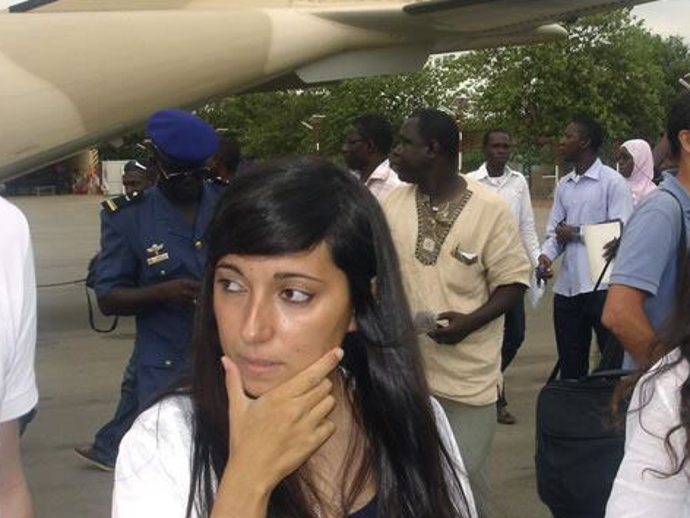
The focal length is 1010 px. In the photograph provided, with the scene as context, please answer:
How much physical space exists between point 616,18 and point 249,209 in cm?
3884

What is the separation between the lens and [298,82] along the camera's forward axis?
11553 millimetres

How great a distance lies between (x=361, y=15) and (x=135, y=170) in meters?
3.45

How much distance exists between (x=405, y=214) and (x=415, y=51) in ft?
26.4

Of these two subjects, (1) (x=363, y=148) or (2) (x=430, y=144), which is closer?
(2) (x=430, y=144)

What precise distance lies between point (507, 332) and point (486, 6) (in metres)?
5.39

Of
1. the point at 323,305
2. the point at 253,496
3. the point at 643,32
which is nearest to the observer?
the point at 253,496

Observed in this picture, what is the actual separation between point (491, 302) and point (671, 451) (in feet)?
7.14

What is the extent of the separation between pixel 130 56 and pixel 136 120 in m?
0.74

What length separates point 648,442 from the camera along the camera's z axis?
5.93ft

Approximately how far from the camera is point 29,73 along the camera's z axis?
30.0 ft

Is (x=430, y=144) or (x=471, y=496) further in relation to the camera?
(x=430, y=144)

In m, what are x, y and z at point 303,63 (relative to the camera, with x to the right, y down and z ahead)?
(-0.45, -2.13, 10.96)

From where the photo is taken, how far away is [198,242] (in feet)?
13.6

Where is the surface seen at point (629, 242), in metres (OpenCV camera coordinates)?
(0.93, -0.05, 3.26)

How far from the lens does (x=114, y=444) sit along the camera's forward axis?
543 centimetres

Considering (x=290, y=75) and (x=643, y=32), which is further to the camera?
(x=643, y=32)

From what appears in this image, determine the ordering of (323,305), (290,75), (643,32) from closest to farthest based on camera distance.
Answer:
(323,305) → (290,75) → (643,32)

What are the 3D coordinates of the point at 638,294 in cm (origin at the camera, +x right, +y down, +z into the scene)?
(93, 11, 318)

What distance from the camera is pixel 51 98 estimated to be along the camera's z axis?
9322mm

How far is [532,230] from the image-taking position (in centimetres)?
695

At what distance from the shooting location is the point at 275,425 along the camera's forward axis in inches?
53.5

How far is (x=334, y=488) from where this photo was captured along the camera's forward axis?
1.66 meters
